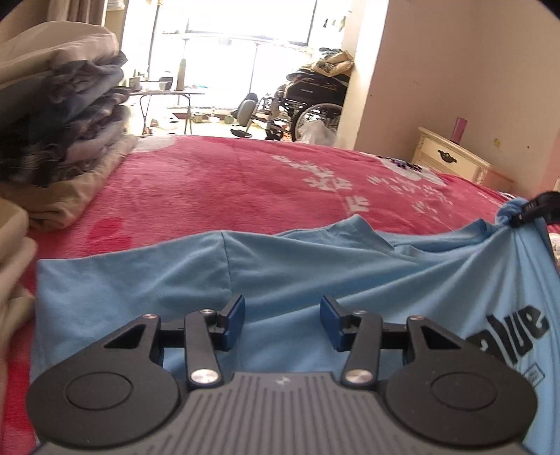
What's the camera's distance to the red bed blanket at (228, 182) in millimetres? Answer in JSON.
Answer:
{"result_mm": 317}
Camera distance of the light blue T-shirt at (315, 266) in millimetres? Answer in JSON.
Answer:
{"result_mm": 205}
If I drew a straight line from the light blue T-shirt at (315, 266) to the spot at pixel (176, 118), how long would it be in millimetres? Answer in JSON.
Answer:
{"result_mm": 2660}
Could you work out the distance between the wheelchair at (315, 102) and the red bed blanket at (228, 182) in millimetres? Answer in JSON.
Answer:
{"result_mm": 1721}
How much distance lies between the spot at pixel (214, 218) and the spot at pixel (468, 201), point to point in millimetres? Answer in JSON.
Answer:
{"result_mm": 562}
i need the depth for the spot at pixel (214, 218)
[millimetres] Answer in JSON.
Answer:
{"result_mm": 251}
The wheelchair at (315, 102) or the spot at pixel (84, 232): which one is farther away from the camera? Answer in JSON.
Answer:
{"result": "wheelchair at (315, 102)"}
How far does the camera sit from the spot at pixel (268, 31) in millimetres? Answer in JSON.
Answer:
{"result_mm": 2316}
